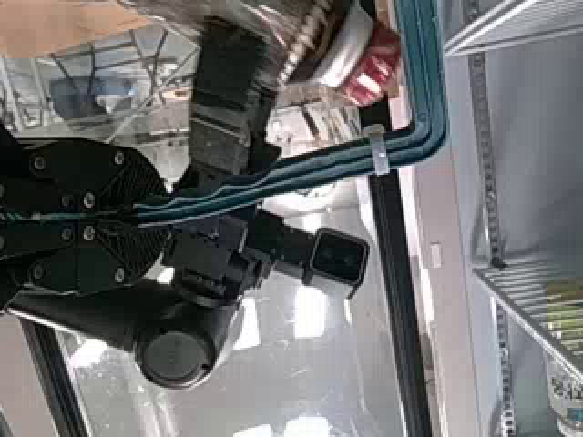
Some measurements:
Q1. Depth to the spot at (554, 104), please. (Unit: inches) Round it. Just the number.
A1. 19

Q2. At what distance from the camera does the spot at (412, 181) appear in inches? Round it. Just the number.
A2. 21

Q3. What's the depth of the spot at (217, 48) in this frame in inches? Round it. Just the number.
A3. 7

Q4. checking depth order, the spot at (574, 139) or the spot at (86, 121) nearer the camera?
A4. spot at (574, 139)

